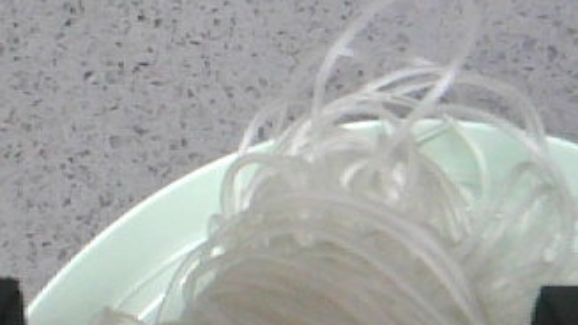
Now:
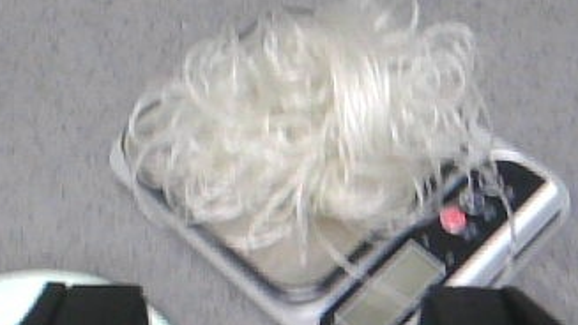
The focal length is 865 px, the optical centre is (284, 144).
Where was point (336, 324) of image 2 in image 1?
out of view
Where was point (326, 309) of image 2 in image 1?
out of view
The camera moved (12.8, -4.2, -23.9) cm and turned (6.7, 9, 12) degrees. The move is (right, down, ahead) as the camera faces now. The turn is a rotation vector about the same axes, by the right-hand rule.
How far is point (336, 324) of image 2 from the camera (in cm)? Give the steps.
In image 1: out of view, so can't triangulate
Depth by eye ≈ 39.2 cm
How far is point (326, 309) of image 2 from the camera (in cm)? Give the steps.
In image 1: out of view, so can't triangulate
Depth by eye ≈ 39.7 cm
